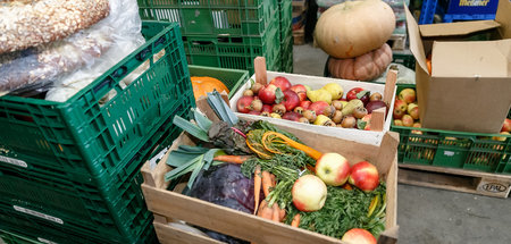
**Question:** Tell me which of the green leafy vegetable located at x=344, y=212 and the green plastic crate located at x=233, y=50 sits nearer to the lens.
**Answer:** green leafy vegetable

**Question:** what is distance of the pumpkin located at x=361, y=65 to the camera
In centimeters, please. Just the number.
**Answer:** 197.7

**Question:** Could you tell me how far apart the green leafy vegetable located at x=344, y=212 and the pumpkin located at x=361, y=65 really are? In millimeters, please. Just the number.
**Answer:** 1065

